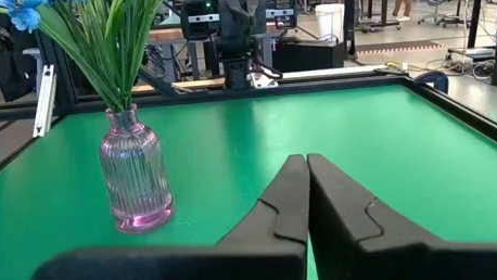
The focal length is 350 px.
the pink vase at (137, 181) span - 0.125 m.
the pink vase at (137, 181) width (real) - 0.058 m.
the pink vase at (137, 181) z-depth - 0.349 m.
